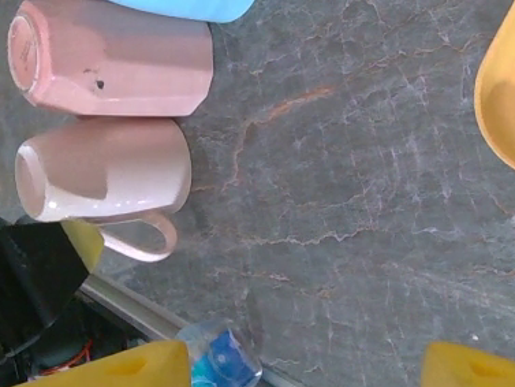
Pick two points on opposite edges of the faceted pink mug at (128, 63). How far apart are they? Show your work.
Actual span ≈ 12.8 cm
Opposite edges: (7, 38), (210, 81)
Apparent span = √((210 - 7)² + (81 - 38)²) = 208 px
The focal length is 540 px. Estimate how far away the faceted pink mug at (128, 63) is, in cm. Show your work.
Depth = focal length · actual span / apparent span = 540 · 12.8 / 208 = 33.2 cm
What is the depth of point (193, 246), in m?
0.414
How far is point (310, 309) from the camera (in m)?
0.337
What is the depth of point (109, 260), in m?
0.509
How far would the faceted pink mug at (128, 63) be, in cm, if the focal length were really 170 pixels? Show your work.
Depth = focal length · actual span / apparent span = 170 · 12.8 / 208 = 10.5 cm
